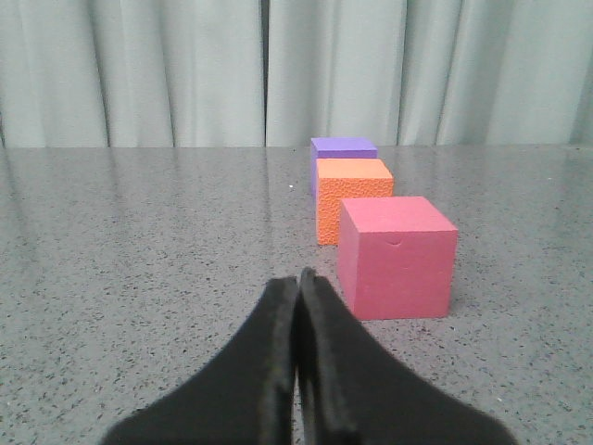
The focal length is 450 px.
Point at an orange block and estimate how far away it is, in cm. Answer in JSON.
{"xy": [343, 178], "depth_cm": 36.6}
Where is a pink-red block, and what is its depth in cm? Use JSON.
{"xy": [396, 246], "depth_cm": 26.8}
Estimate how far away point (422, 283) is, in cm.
27.8
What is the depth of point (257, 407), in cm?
6.3
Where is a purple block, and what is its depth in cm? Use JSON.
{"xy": [324, 147], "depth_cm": 46.7}
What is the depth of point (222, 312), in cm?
29.1
